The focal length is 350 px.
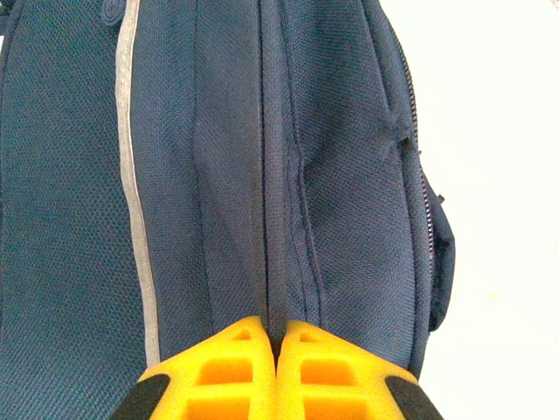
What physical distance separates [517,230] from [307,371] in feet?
1.059

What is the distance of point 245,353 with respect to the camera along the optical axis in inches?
2.85

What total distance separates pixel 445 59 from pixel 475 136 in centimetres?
8.4

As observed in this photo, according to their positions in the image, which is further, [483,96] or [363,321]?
[483,96]

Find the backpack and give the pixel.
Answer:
[349,175]

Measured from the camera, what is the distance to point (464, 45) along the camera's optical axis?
13.55 inches

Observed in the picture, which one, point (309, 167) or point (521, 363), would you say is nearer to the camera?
point (309, 167)

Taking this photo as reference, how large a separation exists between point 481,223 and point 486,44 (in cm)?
18.8

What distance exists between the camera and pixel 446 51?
13.42 inches

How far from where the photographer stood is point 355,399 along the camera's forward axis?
0.194 ft

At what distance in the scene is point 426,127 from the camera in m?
0.322

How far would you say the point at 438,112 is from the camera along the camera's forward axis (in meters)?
0.327

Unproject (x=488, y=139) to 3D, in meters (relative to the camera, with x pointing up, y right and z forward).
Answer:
(0.070, 0.206, 0.326)

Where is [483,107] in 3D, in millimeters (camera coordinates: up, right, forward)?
(103, 205, 332)

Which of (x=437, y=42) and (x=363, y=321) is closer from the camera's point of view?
(x=363, y=321)

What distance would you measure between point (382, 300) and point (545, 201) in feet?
0.955

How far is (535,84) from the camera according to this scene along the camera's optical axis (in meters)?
0.342

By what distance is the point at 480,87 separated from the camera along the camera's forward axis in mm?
336
